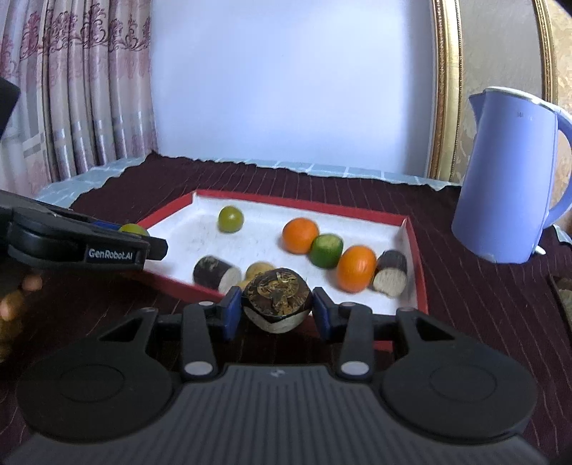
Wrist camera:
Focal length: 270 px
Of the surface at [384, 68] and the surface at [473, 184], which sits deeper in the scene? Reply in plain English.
Looks like the surface at [384, 68].
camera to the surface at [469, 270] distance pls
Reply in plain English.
Around 251 millimeters.
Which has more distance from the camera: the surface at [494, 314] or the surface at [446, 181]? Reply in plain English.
It would be the surface at [446, 181].
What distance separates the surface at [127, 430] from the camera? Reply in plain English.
The surface at [127, 430] sits about 33 millimeters away.
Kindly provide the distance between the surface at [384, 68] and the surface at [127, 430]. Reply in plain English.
I get 891 millimeters.
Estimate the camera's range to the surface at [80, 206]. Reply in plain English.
It's 441 millimeters away.
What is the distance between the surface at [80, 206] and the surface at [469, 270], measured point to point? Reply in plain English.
It comes to 671 millimeters.
